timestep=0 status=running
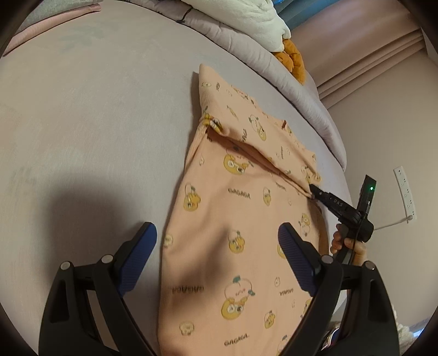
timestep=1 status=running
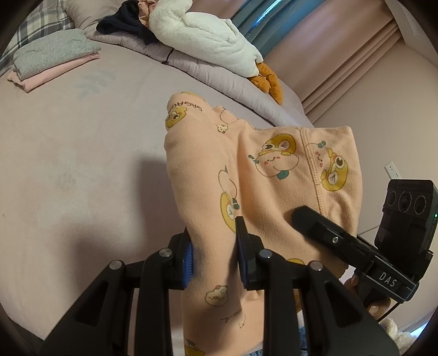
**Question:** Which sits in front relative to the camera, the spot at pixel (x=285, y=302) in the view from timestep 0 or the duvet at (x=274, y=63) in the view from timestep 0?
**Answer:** spot at pixel (x=285, y=302) in the view from timestep 0

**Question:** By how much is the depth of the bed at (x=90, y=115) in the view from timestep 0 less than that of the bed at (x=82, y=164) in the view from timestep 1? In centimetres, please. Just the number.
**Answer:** 3.4

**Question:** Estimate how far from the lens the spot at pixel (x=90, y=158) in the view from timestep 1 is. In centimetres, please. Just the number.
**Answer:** 15.0

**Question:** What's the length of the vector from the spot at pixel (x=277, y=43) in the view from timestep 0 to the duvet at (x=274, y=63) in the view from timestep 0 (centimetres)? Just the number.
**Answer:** 10.1

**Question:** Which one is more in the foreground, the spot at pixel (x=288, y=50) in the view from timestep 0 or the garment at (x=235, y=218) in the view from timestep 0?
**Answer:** garment at (x=235, y=218) in the view from timestep 0

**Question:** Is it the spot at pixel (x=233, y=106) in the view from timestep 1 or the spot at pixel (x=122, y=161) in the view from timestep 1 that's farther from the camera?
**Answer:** spot at pixel (x=233, y=106) in the view from timestep 1

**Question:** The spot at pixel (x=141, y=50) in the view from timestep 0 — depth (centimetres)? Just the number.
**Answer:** 17.2

